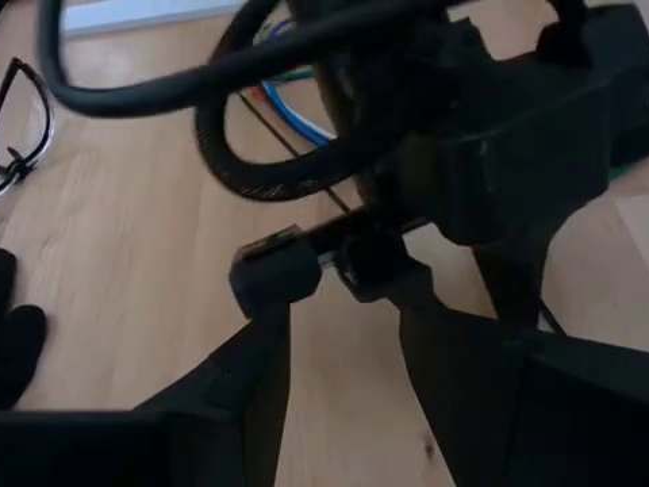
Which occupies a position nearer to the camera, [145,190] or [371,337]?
[371,337]

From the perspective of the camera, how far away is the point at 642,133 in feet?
0.546

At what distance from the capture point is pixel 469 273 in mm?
244

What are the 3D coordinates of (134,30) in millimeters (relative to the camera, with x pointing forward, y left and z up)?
(472, 209, 234)

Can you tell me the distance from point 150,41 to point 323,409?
41.8 centimetres

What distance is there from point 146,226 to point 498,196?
0.261 meters

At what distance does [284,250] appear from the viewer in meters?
0.159

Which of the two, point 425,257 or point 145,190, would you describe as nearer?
point 425,257

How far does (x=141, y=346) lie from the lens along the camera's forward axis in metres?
0.262

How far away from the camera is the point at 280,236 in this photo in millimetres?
165

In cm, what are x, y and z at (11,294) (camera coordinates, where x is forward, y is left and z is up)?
(30.6, 22.7, -3.7)

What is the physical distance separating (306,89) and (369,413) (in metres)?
0.257

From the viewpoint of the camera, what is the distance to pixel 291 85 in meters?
0.365

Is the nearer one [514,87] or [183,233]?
[514,87]

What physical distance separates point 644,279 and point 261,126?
0.876 ft

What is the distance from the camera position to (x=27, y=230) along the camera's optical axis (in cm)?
33.9

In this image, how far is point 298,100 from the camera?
35.3 cm
